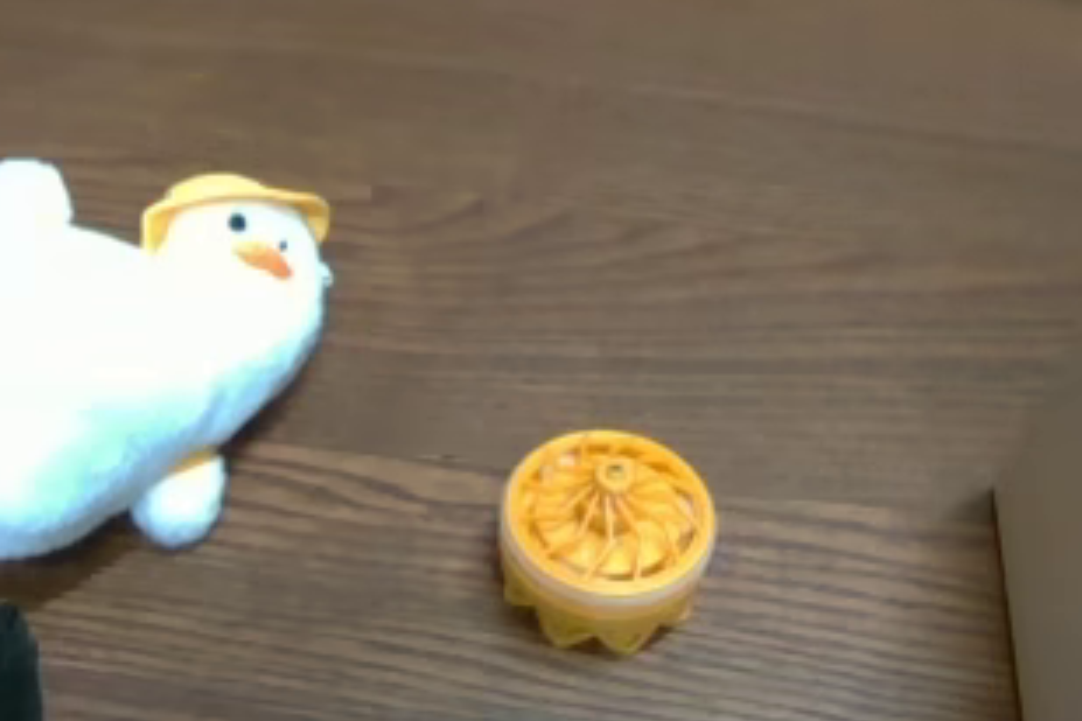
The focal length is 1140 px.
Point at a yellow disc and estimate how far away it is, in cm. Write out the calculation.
Location: (607, 502)
Edge pixels: (503, 524), (707, 555)
Size in the image = √((707 - 503)² + (555 - 524)²) = 206 px
Real size ≈ 4.8 cm
Distance from the camera = focal length × real size / size in the image = 1140 × 4.8 / 206 = 26.6 cm
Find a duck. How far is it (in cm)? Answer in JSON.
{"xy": [22, 365], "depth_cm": 23.6}
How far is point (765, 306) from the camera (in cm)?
37.7
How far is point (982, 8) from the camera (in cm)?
58.4
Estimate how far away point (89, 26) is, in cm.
46.3
